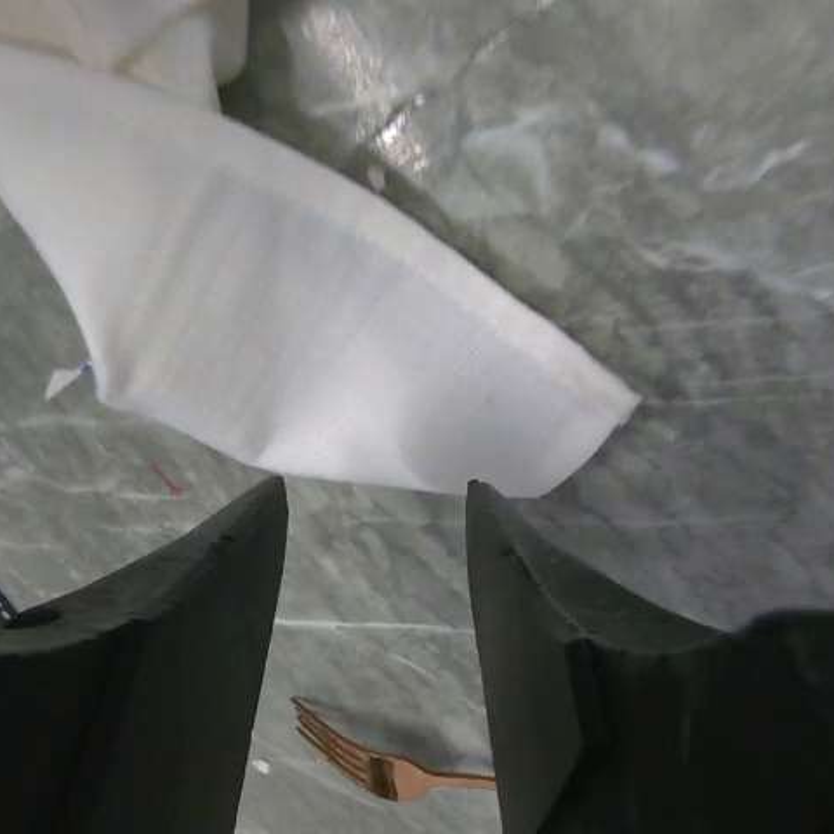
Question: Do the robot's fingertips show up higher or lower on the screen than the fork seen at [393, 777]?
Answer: Higher.

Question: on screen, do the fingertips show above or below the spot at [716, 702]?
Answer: Above.

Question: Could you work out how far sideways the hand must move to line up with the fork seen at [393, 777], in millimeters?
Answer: Right: 4 millimeters.

